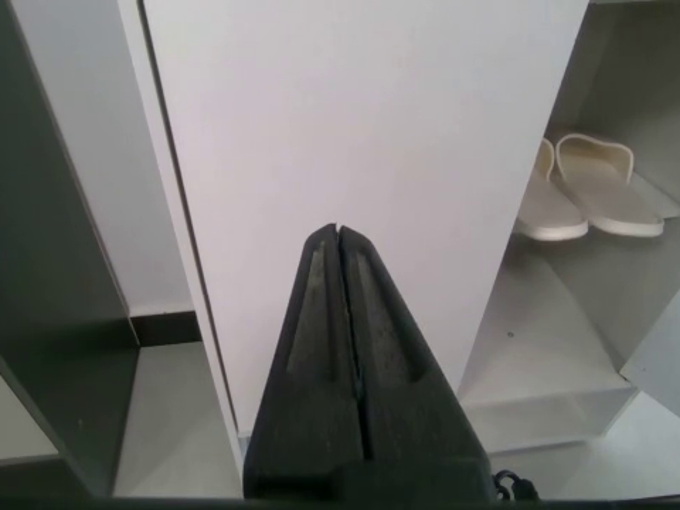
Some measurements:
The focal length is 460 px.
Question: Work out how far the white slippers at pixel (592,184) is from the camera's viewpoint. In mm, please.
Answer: 488 millimeters

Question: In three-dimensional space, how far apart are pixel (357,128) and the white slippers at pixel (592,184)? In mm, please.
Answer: 315 millimeters

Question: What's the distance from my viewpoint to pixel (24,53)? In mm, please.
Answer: 442 millimeters

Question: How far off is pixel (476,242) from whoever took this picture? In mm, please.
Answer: 364 millimeters

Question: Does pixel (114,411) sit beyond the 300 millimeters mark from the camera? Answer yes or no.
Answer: yes

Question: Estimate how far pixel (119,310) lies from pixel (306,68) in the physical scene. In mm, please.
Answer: 533 millimeters

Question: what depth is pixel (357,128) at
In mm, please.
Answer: 287 millimeters

